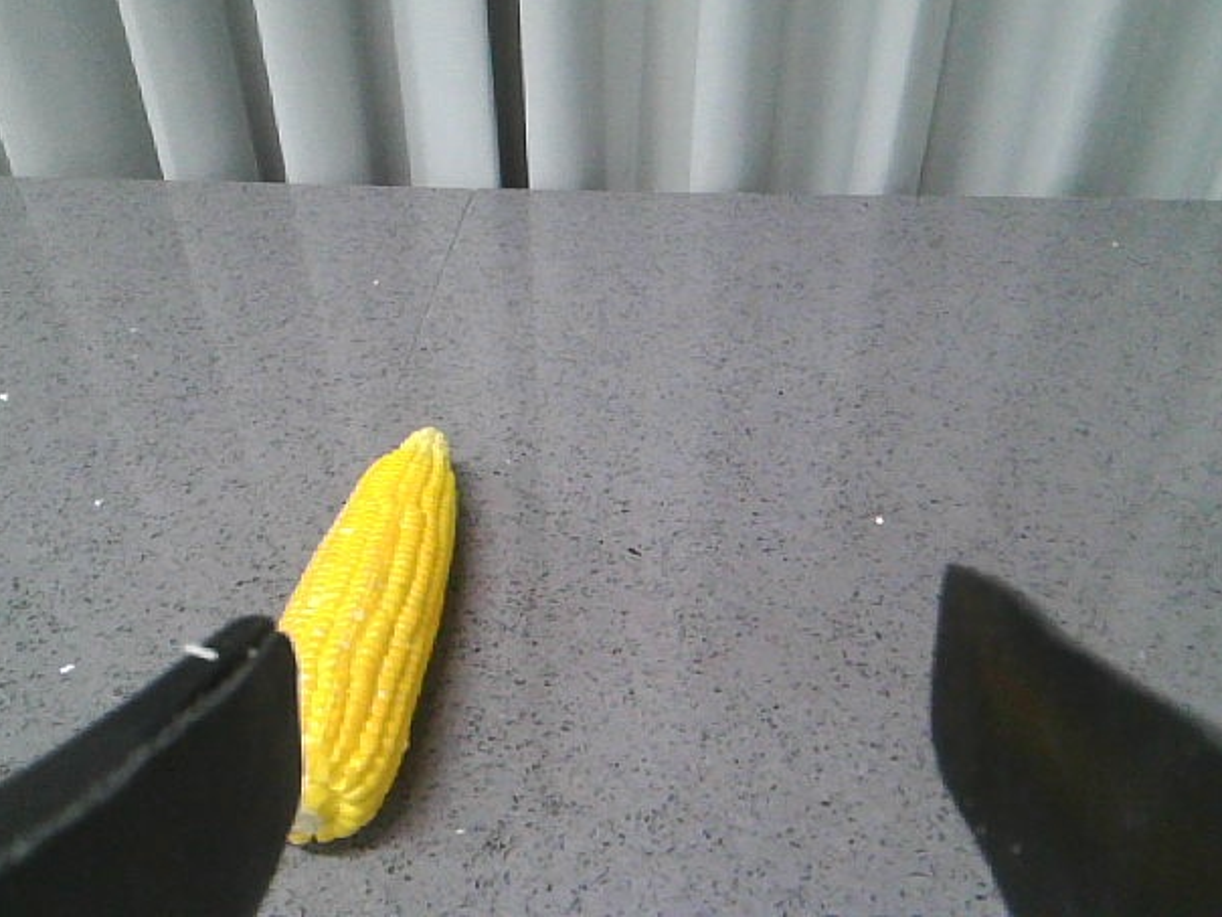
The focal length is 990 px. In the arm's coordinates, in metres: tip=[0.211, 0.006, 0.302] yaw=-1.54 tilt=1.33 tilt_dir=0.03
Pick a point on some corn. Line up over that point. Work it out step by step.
Corn: at (363, 612)
Spot straight below the gripper: below the picture
Offset right in the picture ~ -0.087 m
Offset up in the picture ~ 0.150 m
Picture right, in the arm's axes = (cos(yaw), sin(yaw)) = (cos(-1.54), sin(-1.54)) = (0.031, -1.000)
Picture up, in the arm's axes = (-sin(yaw), cos(yaw)) = (1.000, 0.031)
Move = offset right * picture right + offset up * picture up = -0.087 * (0.031, -1.000) + 0.150 * (1.000, 0.031) = (0.147, 0.092) m
Goal = tip + move = (0.211, 0.006) + (0.147, 0.092) = (0.358, 0.098) m
Length of the move = sqrt(0.147**2 + 0.092**2) = 0.173 m
Already lined up (within 0.02 m)? 0.173 >= 0.02, so no
